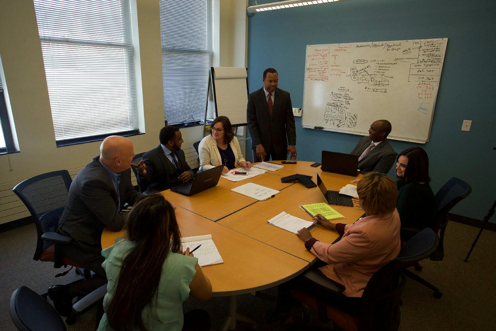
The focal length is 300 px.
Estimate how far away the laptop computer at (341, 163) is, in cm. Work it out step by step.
Opposite edges: (321, 161), (357, 166)
True span ≈ 37.9 cm
Span in pixels = √((357 − 321)² + (166 − 161)²) = 36 px
Distance = focal length × true span / span in pixels = 300 × 37.9 / 36 = 315.8 cm
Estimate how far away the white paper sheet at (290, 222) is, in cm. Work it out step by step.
Opposite edges: (267, 221), (314, 223)
True span ≈ 31.5 cm
Span in pixels = √((314 − 267)² + (223 − 221)²) = 47 px
Distance = focal length × true span / span in pixels = 300 × 31.5 / 47 = 201.1 cm
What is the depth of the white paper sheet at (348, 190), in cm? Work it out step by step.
Opposite edges: (338, 192), (358, 197)
True span ≈ 17.2 cm
Span in pixels = √((358 − 338)² + (197 − 192)²) = 21 px
Distance = focal length × true span / span in pixels = 300 × 17.2 / 21 = 245.7 cm
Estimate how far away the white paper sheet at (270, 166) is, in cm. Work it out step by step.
Opposite edges: (253, 163), (282, 168)
True span ≈ 32.5 cm
Span in pixels = √((282 − 253)² + (168 − 163)²) = 29 px
Distance = focal length × true span / span in pixels = 300 × 32.5 / 29 = 336.2 cm
